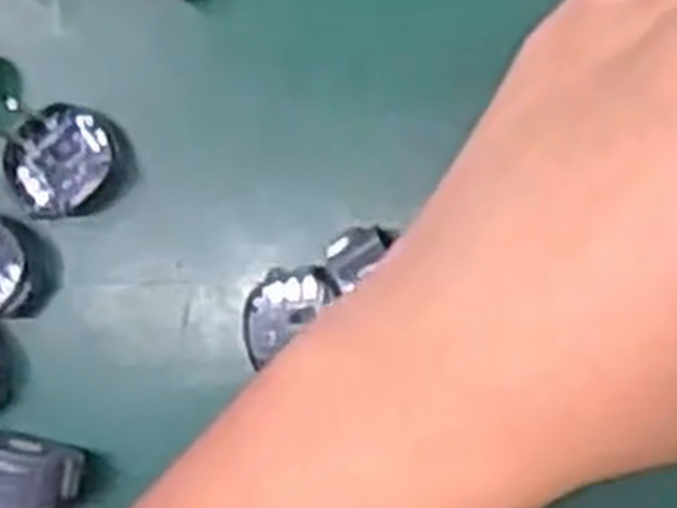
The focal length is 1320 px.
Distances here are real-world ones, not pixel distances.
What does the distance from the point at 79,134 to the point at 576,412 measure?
15.2cm

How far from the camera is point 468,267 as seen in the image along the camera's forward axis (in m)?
0.25

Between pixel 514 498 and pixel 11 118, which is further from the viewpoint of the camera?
pixel 11 118

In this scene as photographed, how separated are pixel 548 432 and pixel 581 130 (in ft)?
0.19

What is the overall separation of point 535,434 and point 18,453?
0.462ft

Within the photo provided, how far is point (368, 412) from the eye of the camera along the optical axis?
9.73 inches

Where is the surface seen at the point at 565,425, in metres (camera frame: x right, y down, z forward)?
(0.041, 0.031, 0.238)

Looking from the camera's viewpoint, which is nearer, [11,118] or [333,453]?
[333,453]

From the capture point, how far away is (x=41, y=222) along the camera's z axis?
1.108 ft

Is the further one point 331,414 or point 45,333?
point 45,333

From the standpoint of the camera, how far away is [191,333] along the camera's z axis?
13.05 inches

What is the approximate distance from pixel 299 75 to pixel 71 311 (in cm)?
8.3

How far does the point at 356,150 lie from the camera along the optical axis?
32.8 cm

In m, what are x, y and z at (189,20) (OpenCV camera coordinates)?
(-0.037, -0.057, 0.331)

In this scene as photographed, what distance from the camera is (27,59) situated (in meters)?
0.34

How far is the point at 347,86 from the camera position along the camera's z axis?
32.9cm

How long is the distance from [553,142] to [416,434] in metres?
0.06

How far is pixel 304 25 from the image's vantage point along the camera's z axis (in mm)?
330

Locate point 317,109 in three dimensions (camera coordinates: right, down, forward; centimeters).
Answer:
(-0.5, -3.6, 33.0)

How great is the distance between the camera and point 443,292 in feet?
0.82

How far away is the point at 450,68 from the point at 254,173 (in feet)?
0.18
